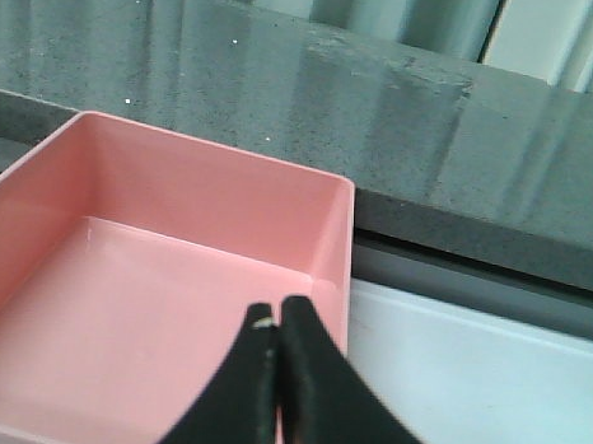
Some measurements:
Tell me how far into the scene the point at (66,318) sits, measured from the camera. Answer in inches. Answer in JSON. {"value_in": 17.7}
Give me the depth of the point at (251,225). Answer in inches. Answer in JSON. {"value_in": 21.5}
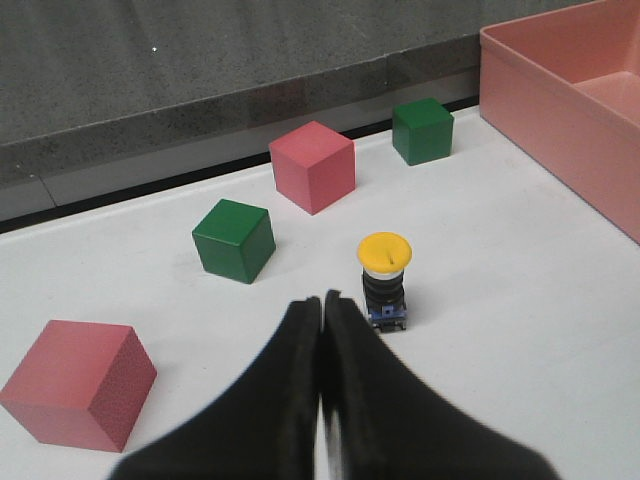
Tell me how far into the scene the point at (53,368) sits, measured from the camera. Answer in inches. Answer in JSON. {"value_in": 12.1}
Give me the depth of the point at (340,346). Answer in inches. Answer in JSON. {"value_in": 3.5}
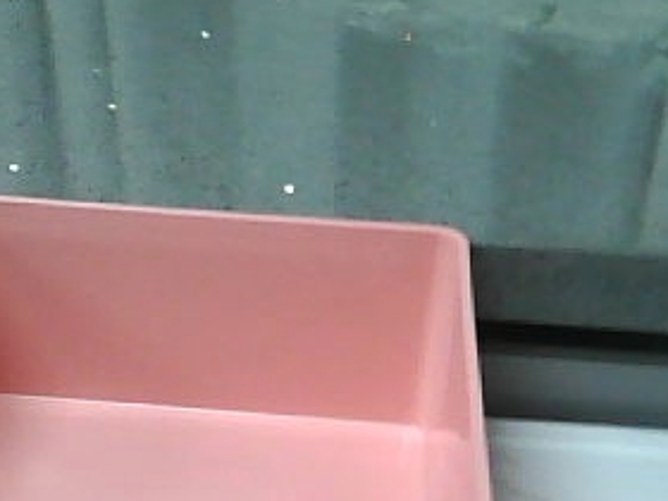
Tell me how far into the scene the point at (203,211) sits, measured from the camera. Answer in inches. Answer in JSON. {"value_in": 20.3}
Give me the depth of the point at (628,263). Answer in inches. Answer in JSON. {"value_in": 20.4}
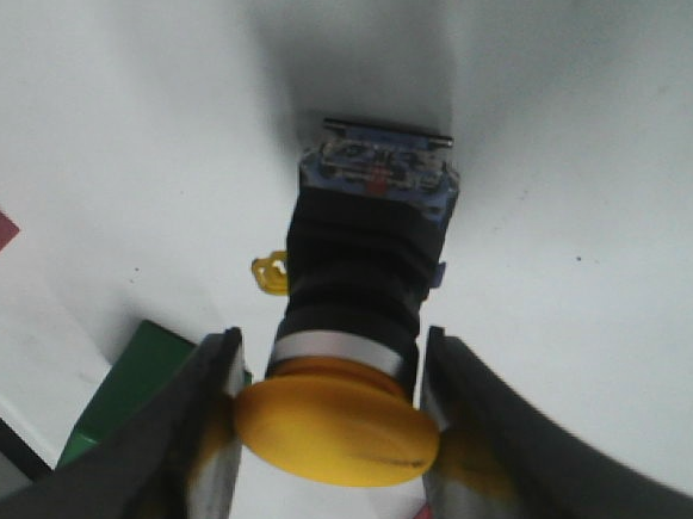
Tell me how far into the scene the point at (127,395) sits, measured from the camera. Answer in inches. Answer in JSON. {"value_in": 8.1}
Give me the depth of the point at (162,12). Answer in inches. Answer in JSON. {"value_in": 5.1}
